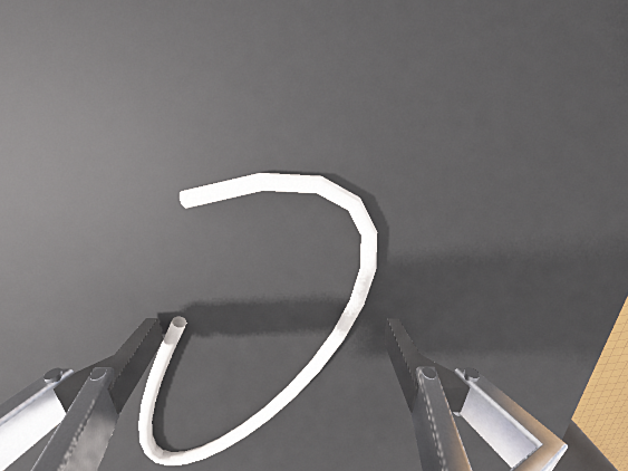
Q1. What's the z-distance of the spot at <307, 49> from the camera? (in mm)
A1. About 84 millimeters

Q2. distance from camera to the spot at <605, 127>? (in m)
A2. About 0.104 meters

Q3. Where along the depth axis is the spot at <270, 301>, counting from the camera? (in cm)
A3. About 12.5 centimeters

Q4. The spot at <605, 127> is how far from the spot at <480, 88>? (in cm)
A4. About 5.2 centimeters

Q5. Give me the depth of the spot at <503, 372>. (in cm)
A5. About 15.8 centimeters

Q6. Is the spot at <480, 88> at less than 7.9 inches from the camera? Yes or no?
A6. Yes

